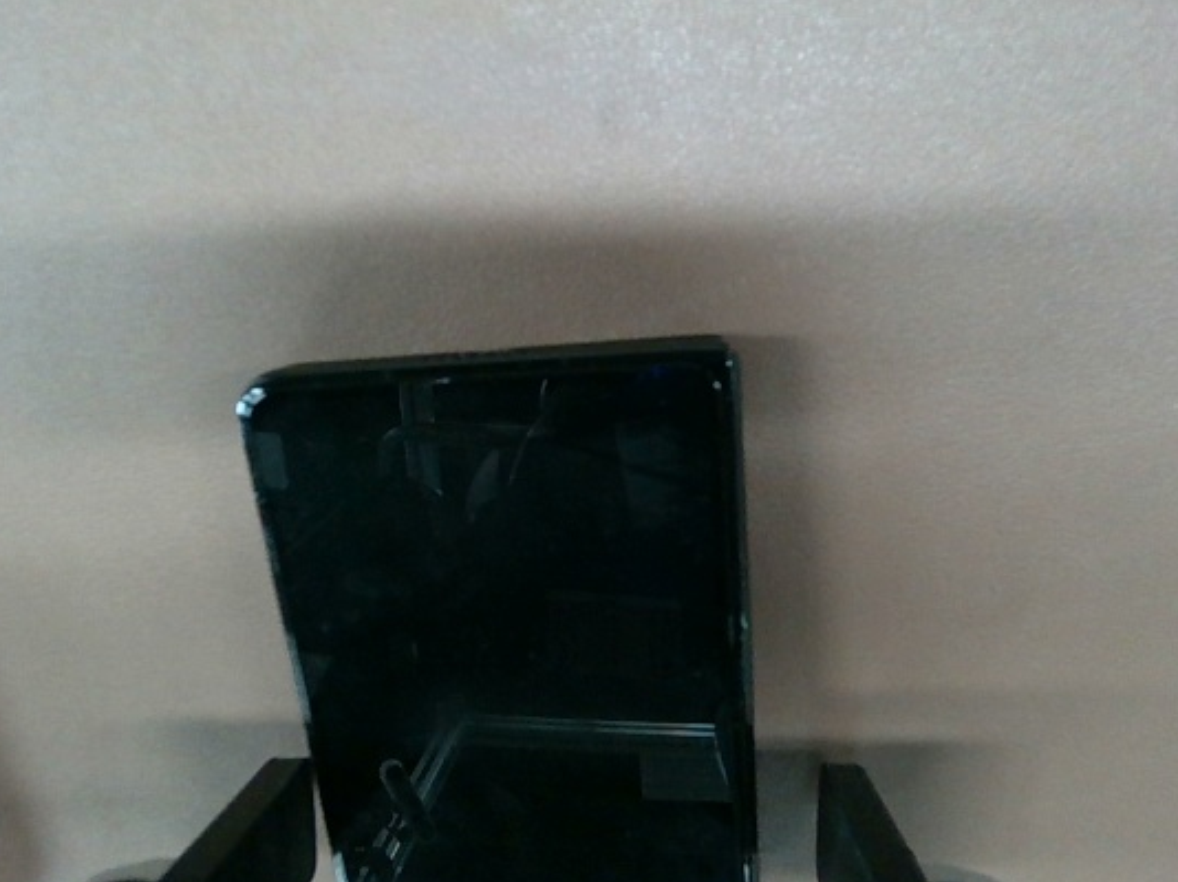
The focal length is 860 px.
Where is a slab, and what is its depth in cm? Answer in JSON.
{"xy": [504, 629], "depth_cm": 12.4}
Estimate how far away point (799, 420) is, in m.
0.126
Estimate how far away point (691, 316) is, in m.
0.122
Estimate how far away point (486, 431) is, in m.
0.116
